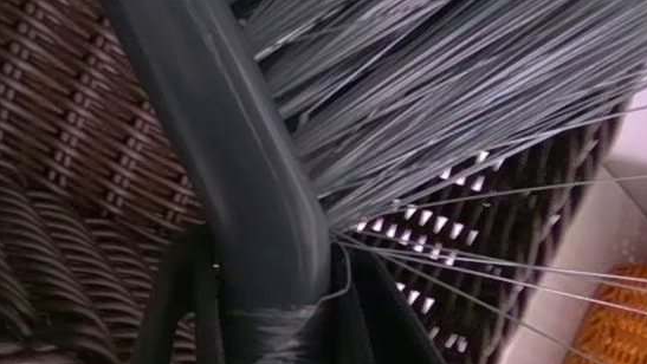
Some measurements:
The distance between the camera and pixel column 252, row 226 comes out to 5.0 in.
The camera is separated from the brush at column 206, row 84 by 4.7 in.
The z-distance from the camera to pixel column 211, row 72 is 4.7 in.
